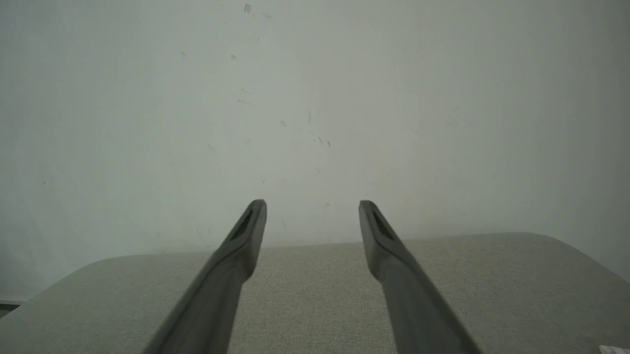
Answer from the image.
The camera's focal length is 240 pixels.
quick check: the spot at pixel (43,164) or the spot at pixel (437,230) closer to cam?
the spot at pixel (437,230)

Say which is nearer to the lens: the spot at pixel (449,64) or the spot at pixel (573,264).
the spot at pixel (573,264)

Give me the depth of the spot at pixel (235,179). Report lengths in cm.
~63.3 cm

what's the real distance the spot at pixel (323,221) to the spot at pixel (449,64)
Report lengths in cm.
~44.6 cm

Need depth of the spot at pixel (323,221) from the camera. Report lengths in cm.
~63.0 cm

